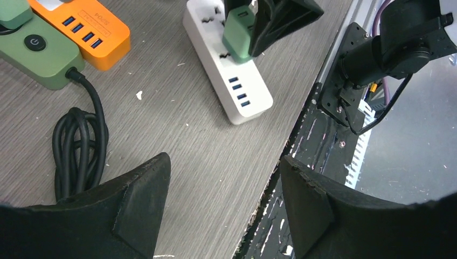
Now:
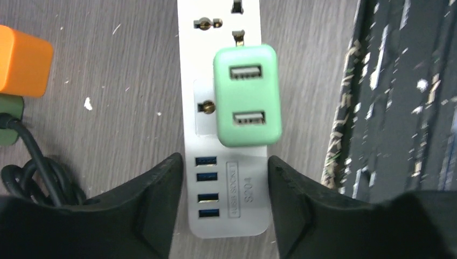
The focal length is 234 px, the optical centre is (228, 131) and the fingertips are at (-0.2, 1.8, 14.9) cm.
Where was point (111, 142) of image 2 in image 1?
[145, 127]
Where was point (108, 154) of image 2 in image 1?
[138, 134]
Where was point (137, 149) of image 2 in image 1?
[162, 139]
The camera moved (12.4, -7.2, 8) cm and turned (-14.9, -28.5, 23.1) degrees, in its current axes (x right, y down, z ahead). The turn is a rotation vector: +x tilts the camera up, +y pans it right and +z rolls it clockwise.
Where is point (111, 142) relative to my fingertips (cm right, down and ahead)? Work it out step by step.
In image 1: (145, 127)
Lens distortion: small
With the camera's turn undone = (145, 127) rotated by (14.9, 28.5, -23.1) degrees = (254, 76)
Parallax in x = 254 - 111 = 143 px
Pixels from centre = 254 - 228 = 26 px
Depth = (focal length * move right - pixels from centre * move ahead) / parallax = (234 * 12.4 - 26 * 8) / 143 = (2901.6 - 208) / 143 = 2693.6 / 143 = 18.8 cm
Right of the camera = (x - centre x) * depth / focal length = (111 - 228) * 18.8 / 234 = -9.4 cm
Down from the camera = (y - centre y) * depth / focal length = (142 - 131) * 18.8 / 234 = 0.9 cm
Offset = (right, down, depth) - fingertips = (-9.4, 0.9, 18.8) - (-0.2, 1.8, 14.9) = (-9.2, -0.9, 3.9) cm
Would the fingertips close on that exact spot? no
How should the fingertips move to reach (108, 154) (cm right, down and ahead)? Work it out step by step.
In image 1: (138, 134)
Lens distortion: small
With the camera's turn undone = (138, 134) rotated by (14.9, 28.5, -23.1) degrees = (252, 85)
Parallax in x = 252 - 108 = 144 px
Pixels from centre = 252 - 228 = 24 px
Depth = (focal length * move right - pixels from centre * move ahead) / parallax = (234 * 12.4 - 24 * 8) / 144 = (2901.6 - 192) / 144 = 2709.6 / 144 = 18.8 cm
Right of the camera: about -9.8 cm
Down from the camera: about 1.9 cm
Offset = (right, down, depth) - fingertips = (-9.8, 1.9, 18.8) - (-0.2, 1.8, 14.9) = (-9.6, 0.1, 3.9) cm
Would the fingertips close on that exact spot? no
